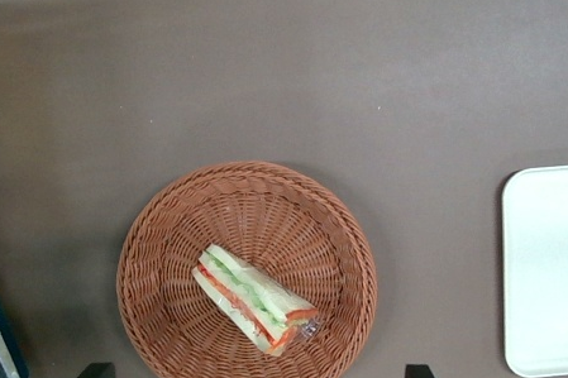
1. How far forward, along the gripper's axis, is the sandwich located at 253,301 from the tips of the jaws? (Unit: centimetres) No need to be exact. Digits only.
33
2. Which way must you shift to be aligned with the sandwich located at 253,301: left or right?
left
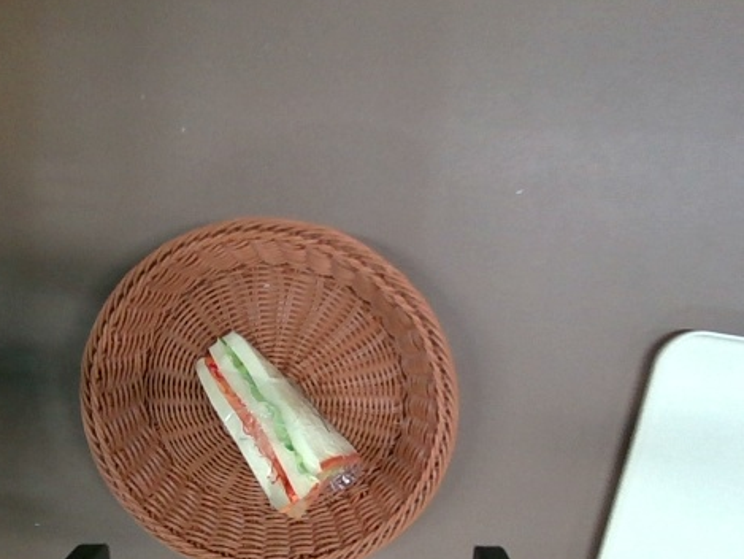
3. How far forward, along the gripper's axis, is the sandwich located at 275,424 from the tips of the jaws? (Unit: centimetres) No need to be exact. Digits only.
27
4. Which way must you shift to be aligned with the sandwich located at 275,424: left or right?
left
